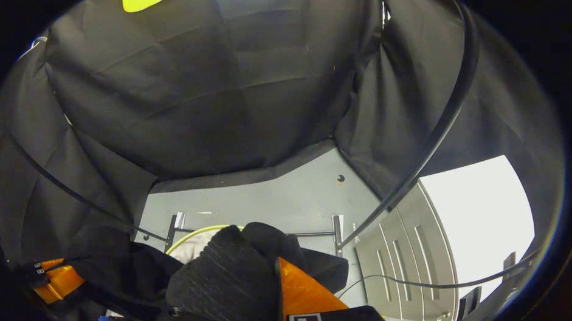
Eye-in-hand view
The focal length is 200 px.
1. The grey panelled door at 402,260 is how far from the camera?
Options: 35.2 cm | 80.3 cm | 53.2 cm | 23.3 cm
35.2 cm
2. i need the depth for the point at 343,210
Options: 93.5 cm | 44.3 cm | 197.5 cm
93.5 cm
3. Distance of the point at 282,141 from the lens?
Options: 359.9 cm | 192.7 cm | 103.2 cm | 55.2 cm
103.2 cm
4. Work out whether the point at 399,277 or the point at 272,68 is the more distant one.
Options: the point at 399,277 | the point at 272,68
the point at 272,68
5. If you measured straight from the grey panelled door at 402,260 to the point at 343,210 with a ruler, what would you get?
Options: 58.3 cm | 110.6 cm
58.3 cm
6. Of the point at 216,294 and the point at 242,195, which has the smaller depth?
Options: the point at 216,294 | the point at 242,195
the point at 216,294
